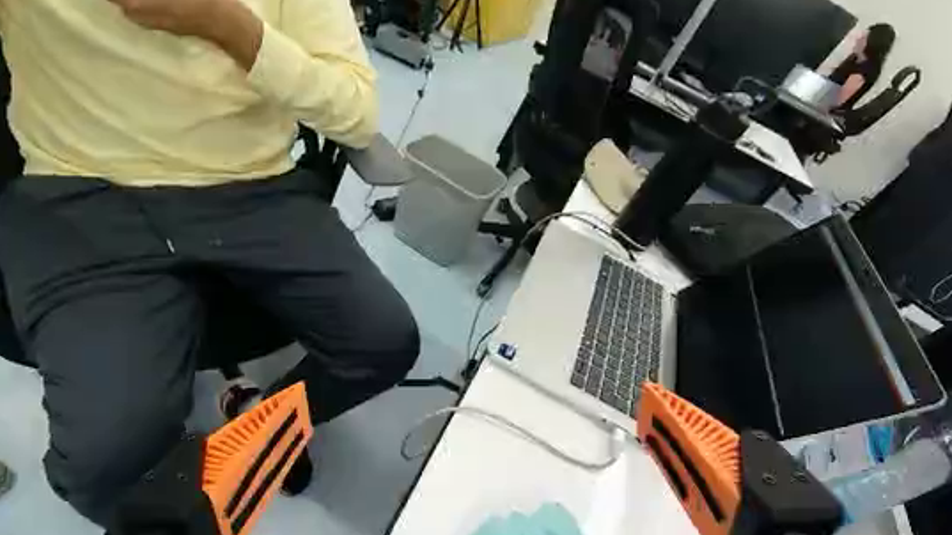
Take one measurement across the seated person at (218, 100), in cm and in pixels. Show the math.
Real size ≈ 54.7 cm
Edge pixels: (0, 193), (361, 40)
Apparent size = √((361 - 0)² + (193 - 40)²) = 392 px
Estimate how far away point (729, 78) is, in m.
1.477
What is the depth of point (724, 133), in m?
0.568
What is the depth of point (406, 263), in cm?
163.3
